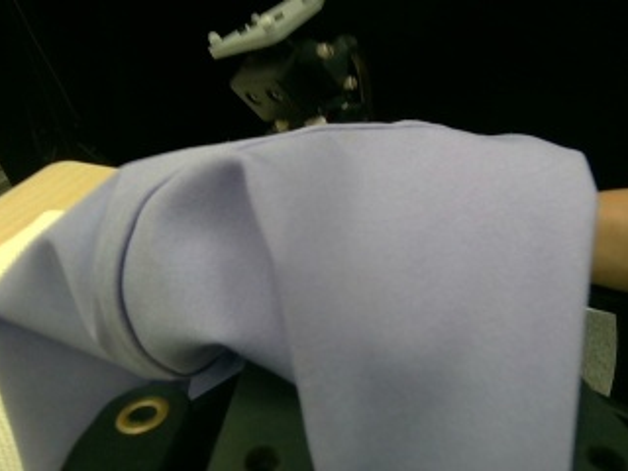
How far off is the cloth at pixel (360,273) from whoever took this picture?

Relative to the camera, the cloth at pixel (360,273) sits at a depth of 62 millimeters.

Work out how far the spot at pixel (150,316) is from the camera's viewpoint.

The z-distance from the camera to the spot at pixel (150,316) is 78 millimeters.

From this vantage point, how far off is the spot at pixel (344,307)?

The scene depth at the spot at pixel (344,307) is 62 millimeters.

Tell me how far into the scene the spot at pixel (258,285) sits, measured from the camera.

Along the camera's viewing axis, the spot at pixel (258,285) is 71 millimeters out.

